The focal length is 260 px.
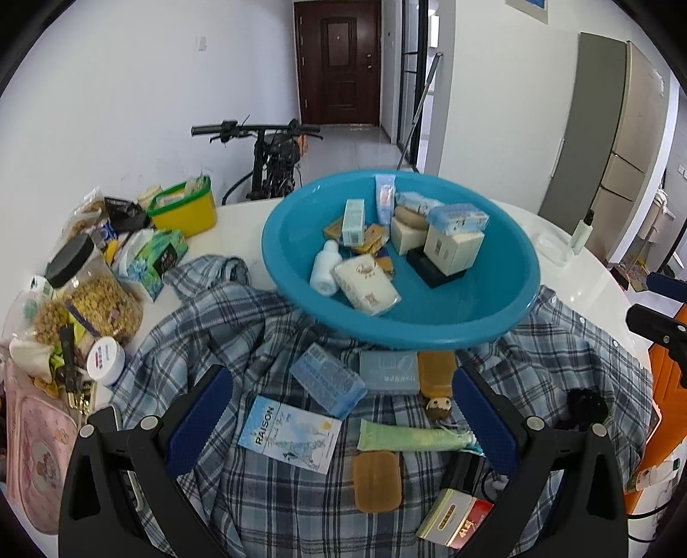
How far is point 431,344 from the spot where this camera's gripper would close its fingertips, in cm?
9.2

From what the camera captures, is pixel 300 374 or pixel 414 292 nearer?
pixel 300 374

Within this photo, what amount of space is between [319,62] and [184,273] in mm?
3981

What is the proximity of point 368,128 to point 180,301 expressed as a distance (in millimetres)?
3975

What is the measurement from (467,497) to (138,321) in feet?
1.553

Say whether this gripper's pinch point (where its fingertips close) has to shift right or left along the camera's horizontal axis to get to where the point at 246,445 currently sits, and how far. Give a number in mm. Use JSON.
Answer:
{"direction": "left", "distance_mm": 88}

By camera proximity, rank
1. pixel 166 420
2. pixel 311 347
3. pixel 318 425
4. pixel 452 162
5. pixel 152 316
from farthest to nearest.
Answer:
pixel 452 162 > pixel 152 316 > pixel 311 347 > pixel 318 425 > pixel 166 420

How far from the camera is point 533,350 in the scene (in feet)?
0.925

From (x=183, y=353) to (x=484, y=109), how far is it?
1.734m

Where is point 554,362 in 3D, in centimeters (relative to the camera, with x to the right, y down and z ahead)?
(29.1, 10.1, 26.5)

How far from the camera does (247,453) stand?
211 mm

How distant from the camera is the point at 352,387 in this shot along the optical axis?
0.760ft

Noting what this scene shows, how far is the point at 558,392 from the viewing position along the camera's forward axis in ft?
0.760

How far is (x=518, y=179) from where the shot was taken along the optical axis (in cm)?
142.0

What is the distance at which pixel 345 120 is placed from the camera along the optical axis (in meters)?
3.472

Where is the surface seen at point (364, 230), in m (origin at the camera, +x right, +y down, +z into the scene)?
(0.031, -0.083, 0.369)

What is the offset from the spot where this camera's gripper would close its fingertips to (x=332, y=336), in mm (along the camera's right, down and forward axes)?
(-11, 19, 160)

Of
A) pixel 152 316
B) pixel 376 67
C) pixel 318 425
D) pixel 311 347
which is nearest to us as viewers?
pixel 318 425

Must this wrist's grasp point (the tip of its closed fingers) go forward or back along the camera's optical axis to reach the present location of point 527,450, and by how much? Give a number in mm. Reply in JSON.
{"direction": "back", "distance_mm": 82}

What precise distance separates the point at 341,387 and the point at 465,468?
0.144 m

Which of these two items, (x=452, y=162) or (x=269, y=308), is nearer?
(x=269, y=308)

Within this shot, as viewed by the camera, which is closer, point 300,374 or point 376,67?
point 300,374

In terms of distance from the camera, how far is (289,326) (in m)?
0.286

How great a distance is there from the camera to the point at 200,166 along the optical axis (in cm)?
92.7

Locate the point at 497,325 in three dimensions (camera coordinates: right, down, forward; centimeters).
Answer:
(13.4, 3.2, 19.9)

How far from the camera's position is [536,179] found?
1.378m

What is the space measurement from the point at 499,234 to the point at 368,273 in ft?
0.653
